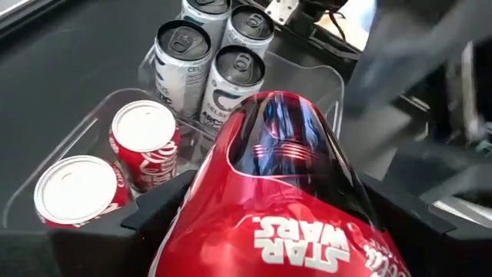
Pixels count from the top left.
**Question:** A person faces the camera. To push the red soda can @ [144, 131] toward the silver-grey can @ [250, 27], which way should they slide it, their left or right?
**Answer:** Left

**Question:** Suppose a sheet of paper hides the photo's right half. Would most of the red soda can @ [144, 131] be hidden?
**Answer:** No

**Question:** If the image is covered over from the top downward, is the silver-white can @ [181, 45] hidden before the red soda can @ [144, 131]?
**Answer:** Yes

